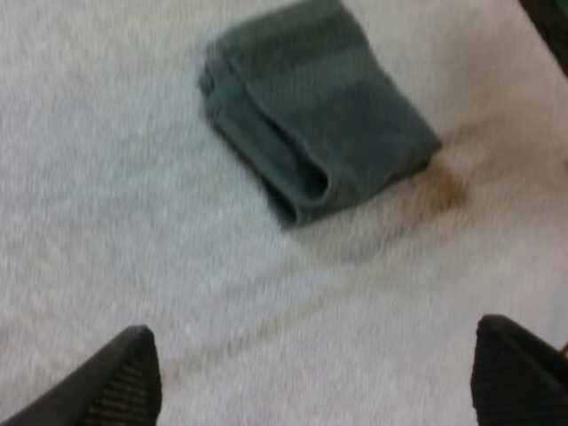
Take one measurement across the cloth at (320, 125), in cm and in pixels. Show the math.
Real span ≈ 15.7 cm
Opposite edges: (249, 22), (370, 196)
Span in pixels = √((370 − 249)² + (196 − 22)²) = 212 px
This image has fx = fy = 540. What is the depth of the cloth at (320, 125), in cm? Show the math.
Depth = focal length × real span ÷ span in pixels = 540 × 15.7 ÷ 212 = 40.0 cm
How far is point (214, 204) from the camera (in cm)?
35.3
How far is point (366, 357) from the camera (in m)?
0.362
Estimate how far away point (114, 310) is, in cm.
30.3
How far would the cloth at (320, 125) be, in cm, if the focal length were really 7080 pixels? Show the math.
Depth = focal length × real span ÷ span in pixels = 7080 × 15.7 ÷ 212 = 524.3 cm
